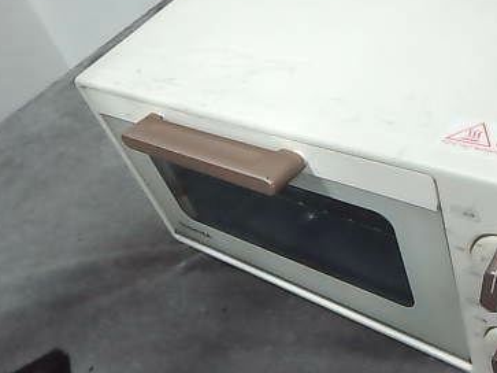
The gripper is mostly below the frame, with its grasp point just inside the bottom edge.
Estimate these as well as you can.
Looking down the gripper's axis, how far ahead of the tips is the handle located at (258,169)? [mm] That'd be 219 millimeters.
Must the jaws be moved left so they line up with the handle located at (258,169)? Yes.
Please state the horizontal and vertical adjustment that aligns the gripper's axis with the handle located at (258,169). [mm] Shift 16 millimeters left and 24 millimeters down.
